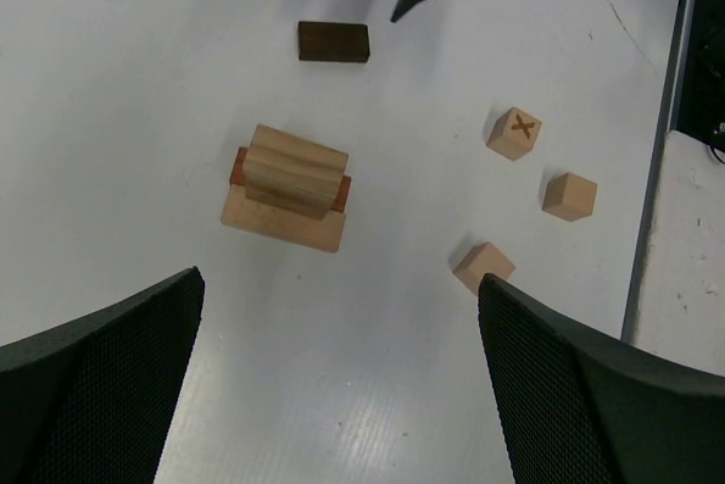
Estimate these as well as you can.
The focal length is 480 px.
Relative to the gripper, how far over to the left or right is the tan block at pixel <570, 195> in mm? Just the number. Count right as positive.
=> 184
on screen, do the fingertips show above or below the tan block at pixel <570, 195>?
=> Below
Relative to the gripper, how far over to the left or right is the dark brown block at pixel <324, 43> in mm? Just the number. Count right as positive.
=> -24
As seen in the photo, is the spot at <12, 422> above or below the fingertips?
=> Below
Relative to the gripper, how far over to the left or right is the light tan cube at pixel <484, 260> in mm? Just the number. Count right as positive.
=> 103
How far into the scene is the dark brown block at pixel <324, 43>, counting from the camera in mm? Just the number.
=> 397
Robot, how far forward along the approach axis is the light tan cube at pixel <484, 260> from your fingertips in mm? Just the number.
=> 134
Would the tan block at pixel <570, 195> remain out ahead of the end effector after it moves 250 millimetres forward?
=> No
